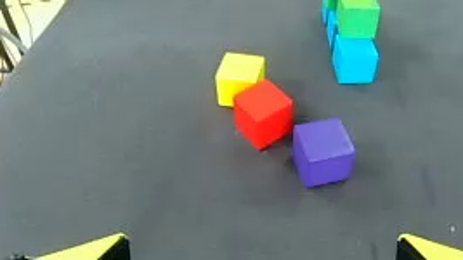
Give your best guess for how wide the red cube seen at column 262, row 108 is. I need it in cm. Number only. 4.0
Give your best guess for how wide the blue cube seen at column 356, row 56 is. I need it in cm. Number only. 3.7
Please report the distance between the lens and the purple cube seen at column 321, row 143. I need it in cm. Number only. 22.0
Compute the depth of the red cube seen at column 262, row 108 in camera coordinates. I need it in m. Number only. 0.239
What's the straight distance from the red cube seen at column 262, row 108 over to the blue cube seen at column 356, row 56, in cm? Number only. 9.6
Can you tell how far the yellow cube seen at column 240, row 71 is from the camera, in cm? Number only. 26.5
